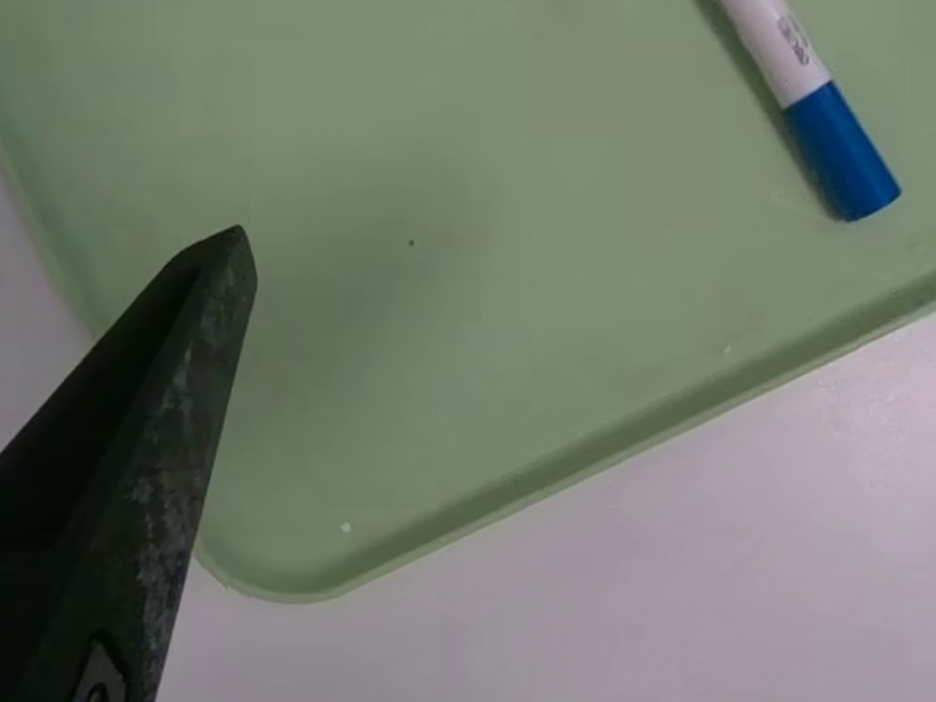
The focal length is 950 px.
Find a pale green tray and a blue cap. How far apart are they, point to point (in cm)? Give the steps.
Pale green tray: at (320, 18), depth ≈ 26.7 cm
Blue cap: at (859, 186), depth ≈ 26.1 cm
Offset across the image ≈ 15.8 cm
Depth offset = 26.7 − 26.1 = 0.6 cm
Distance = √(offset across the image² + depth offset²) = √(15.8² + 0.6²) = 15.8 cm
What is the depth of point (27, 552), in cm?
7.4
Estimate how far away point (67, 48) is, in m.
0.264
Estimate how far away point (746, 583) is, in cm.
27.7
